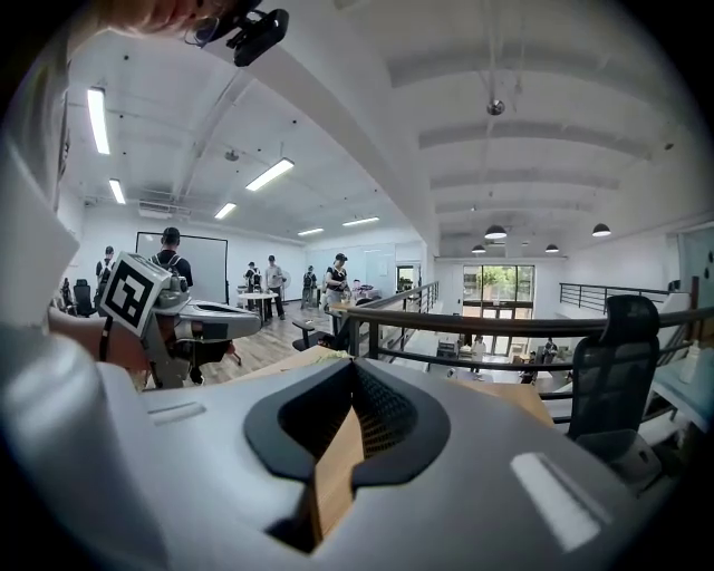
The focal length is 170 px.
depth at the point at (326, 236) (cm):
668
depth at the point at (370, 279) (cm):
603
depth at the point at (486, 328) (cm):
66
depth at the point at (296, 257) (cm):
684
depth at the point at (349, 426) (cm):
43
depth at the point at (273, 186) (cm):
404
